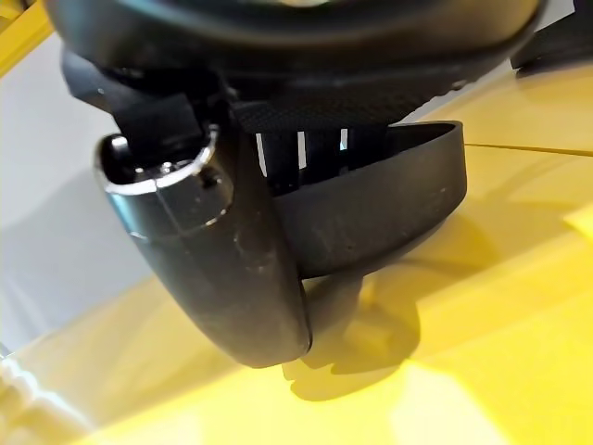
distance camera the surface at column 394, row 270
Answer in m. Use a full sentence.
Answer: The distance from the camera to the surface at column 394, row 270 is 0.120 m.
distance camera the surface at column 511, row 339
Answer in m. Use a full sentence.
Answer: The distance from the camera to the surface at column 511, row 339 is 0.075 m.
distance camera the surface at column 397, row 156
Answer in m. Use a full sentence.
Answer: The distance from the camera to the surface at column 397, row 156 is 0.081 m.
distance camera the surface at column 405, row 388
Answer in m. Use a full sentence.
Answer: The distance from the camera to the surface at column 405, row 388 is 0.079 m.
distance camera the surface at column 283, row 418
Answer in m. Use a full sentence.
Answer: The distance from the camera to the surface at column 283, row 418 is 0.089 m.
